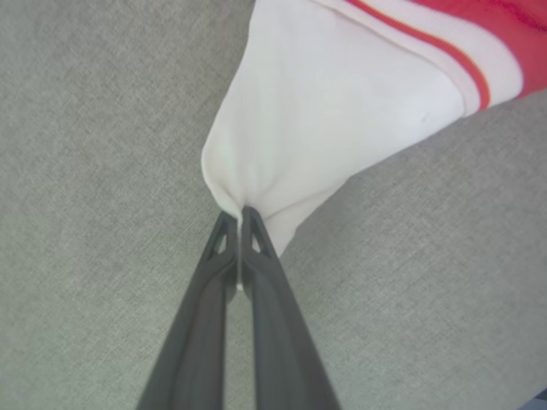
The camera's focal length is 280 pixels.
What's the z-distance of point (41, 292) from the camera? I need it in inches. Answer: 6.4 inches.
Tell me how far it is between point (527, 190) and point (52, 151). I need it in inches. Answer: 10.2 inches.
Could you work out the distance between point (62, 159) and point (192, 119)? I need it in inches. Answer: 3.2 inches.
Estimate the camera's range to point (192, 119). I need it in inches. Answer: 5.5 inches.
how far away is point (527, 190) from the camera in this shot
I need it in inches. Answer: 5.8 inches.
